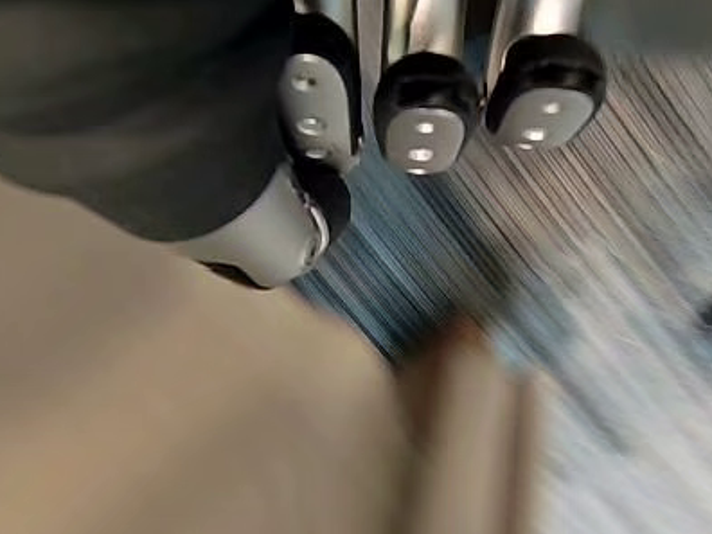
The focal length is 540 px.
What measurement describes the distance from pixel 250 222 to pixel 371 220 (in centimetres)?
51.8

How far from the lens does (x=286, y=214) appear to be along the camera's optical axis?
0.300ft

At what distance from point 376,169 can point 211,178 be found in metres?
0.522

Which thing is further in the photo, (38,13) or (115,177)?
(115,177)

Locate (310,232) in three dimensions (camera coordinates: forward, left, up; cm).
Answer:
(10.1, 0.8, 0.6)

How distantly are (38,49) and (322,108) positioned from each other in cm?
5.4

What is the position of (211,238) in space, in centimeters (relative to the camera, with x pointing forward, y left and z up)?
(8.6, 2.3, 0.5)

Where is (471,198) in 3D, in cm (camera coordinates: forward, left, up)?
(57.3, -12.5, 7.4)

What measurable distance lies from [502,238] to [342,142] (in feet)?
1.641

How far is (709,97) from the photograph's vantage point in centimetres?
47.7

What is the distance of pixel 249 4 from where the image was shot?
57mm

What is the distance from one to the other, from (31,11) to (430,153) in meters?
0.079

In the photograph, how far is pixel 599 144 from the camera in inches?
20.64

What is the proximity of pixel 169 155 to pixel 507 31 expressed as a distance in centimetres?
6.7

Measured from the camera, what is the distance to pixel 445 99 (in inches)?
3.92

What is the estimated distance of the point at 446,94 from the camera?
99mm

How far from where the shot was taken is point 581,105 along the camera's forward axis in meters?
0.098

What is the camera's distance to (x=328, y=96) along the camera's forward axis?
0.316 feet

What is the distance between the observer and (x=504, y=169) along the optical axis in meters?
0.559
